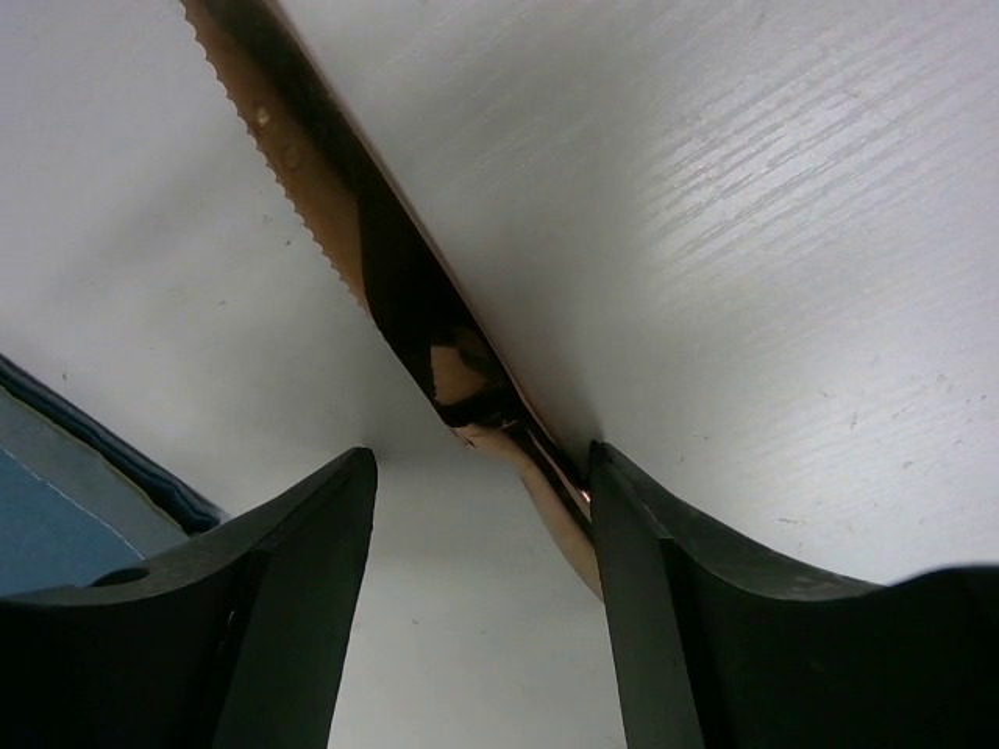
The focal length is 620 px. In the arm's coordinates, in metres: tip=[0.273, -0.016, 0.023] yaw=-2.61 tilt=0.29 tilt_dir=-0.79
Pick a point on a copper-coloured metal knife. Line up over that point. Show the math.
Copper-coloured metal knife: at (362, 225)
Where the gripper would land: (480, 458)
Gap right in the picture: about -0.020 m
Gap up in the picture: about 0.059 m
Picture right, in the arm's axes = (cos(yaw), sin(yaw)) = (cos(-2.61), sin(-2.61)) = (-0.862, -0.507)
Picture up, in the arm's axes = (-sin(yaw), cos(yaw)) = (0.507, -0.862)
Move = gap right * picture right + gap up * picture up = -0.020 * (-0.862, -0.507) + 0.059 * (0.507, -0.862) = (0.047, -0.041) m
Target = tip + move = (0.273, -0.016) + (0.047, -0.041) = (0.320, -0.057) m
Length of the move = sqrt(0.047^2 + (-0.041)^2) = 0.062 m
Already lined up (within 0.02 m)? 0.062 >= 0.02, so no
